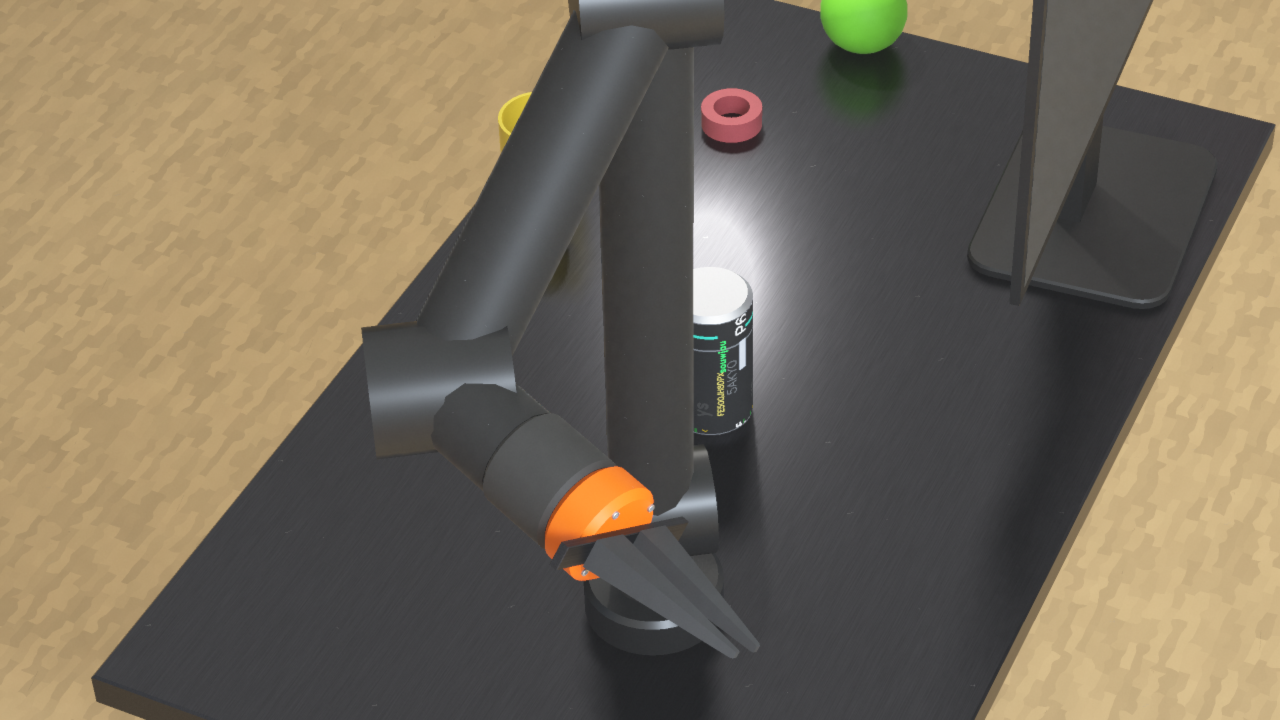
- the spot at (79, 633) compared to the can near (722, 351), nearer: the can near (722, 351)
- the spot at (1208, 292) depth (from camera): 3.44 m
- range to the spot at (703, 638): 1.58 m
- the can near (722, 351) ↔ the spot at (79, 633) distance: 1.14 m
